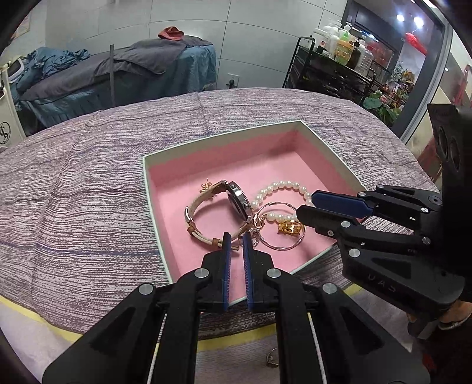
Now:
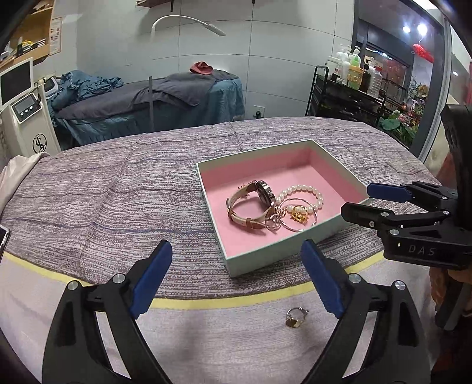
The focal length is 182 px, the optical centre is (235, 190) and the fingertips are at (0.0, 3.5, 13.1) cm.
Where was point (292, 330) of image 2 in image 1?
[274, 371]
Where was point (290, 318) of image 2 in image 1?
[270, 362]
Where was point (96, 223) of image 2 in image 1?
[39, 244]
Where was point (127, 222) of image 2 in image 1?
[71, 240]
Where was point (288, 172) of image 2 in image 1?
[268, 161]
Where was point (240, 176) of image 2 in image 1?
[206, 167]
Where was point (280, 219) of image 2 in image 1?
[257, 232]
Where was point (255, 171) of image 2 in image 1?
[225, 161]
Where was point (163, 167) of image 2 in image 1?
[110, 158]
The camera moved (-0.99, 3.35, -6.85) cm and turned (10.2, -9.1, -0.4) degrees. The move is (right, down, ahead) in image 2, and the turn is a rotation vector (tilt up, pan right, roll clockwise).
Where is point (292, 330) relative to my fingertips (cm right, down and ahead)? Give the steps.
In image 1: (274, 371)
Lens distortion: too large to triangulate
Depth ~ 12.7 cm
Right of the camera ~ 5.4 cm
Down from the camera ~ 13.1 cm
Offset = (right, down, depth) - fingertips = (5.4, 13.1, 12.7) - (0.0, 3.5, 13.1) = (5.4, 9.6, -0.4) cm
If I closed now, would that point be between the fingertips? no
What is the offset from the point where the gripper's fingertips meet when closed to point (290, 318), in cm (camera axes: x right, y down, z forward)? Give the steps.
In image 1: (270, 362)
Lens distortion: too large to triangulate
Depth ~ 13.3 cm
Right of the camera ~ 5.1 cm
Down from the camera ~ 11.9 cm
Offset = (right, down, depth) - fingertips = (5.1, 11.9, 13.3) - (0.0, 3.5, 13.1) = (5.1, 8.4, 0.2) cm
If I closed now, would that point be between the fingertips? no
